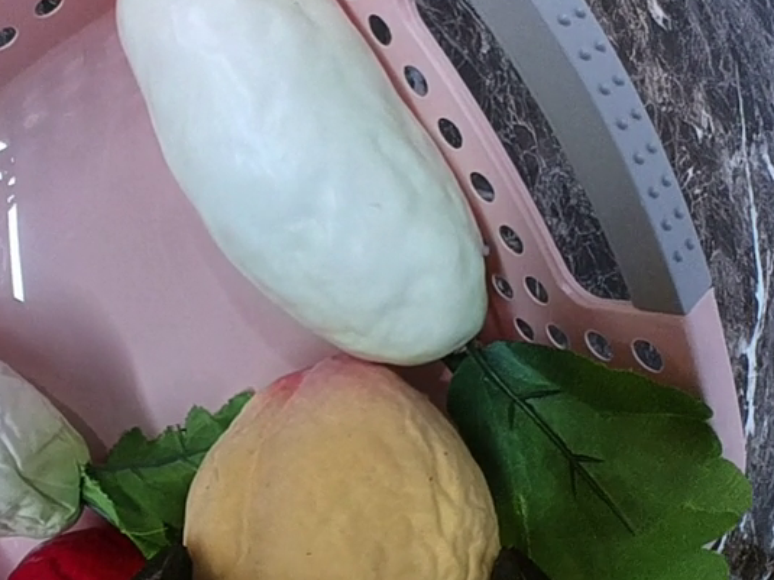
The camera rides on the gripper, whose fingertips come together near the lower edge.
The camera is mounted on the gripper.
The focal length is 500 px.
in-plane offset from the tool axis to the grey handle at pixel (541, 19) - 3.1 centimeters to the right, 10.3 centimeters up
